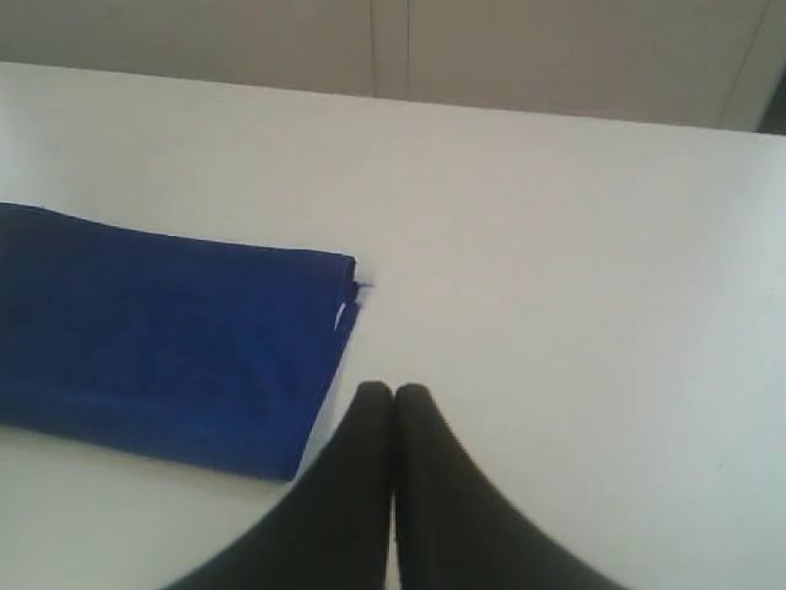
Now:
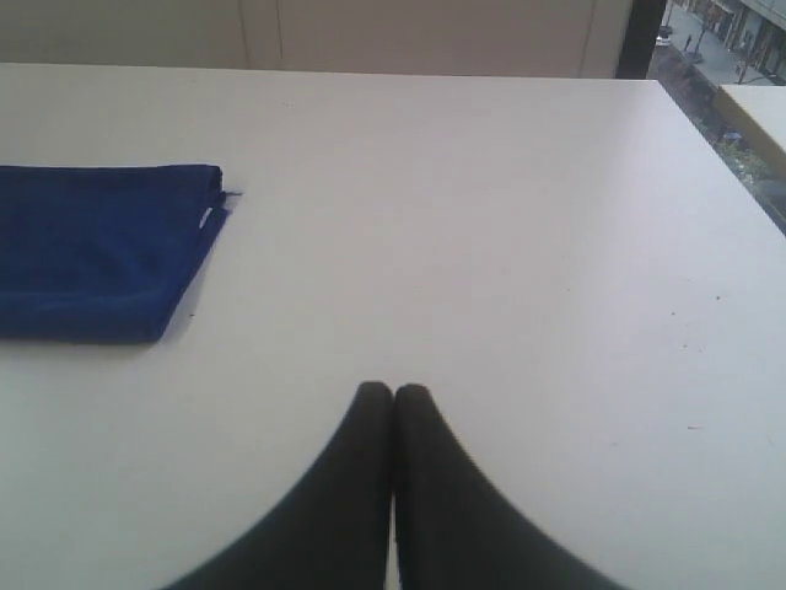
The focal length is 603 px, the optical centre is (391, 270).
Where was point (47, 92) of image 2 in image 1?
[190, 124]
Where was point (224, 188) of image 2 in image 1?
[356, 278]
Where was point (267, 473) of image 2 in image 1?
out of view
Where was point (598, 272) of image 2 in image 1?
[755, 450]
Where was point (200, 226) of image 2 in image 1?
[334, 328]
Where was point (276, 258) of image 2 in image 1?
[405, 380]
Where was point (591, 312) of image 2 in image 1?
[742, 510]
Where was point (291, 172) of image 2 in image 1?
[423, 258]
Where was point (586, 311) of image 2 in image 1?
[737, 507]
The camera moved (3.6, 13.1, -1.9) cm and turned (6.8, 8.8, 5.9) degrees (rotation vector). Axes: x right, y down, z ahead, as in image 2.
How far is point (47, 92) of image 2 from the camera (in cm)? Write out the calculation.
Same point in image 1: (190, 124)
Lens distortion: small
Without the rotation = (190, 124) rotated by (-6.8, -8.8, -5.9) degrees = (75, 218)
Parallax in y = 218 - 92 = 126 px
Pixels from centre = 218 - 270 = -52 px
Depth = (focal length × move down - pixels from centre × move ahead) / parallax = (603 × 13.1 - (-52) × (-1.9)) / 126 = (7899.3 - 98.8) / 126 = 7800.5 / 126 = 61.9 cm
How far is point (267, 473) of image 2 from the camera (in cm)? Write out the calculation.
Same point in image 1: out of view, so can't triangulate
Estimated depth ≈ 28.1 cm
